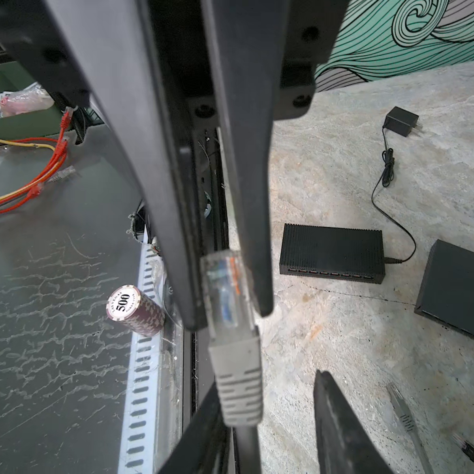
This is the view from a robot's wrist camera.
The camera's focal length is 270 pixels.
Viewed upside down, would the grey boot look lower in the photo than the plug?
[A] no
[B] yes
A
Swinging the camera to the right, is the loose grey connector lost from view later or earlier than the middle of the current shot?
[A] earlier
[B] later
B
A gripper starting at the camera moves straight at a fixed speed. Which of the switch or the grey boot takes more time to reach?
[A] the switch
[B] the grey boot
A
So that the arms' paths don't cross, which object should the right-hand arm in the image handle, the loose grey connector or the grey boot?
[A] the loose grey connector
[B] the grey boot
A
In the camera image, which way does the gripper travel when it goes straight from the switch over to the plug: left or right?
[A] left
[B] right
A
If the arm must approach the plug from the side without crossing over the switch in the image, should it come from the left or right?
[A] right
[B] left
B
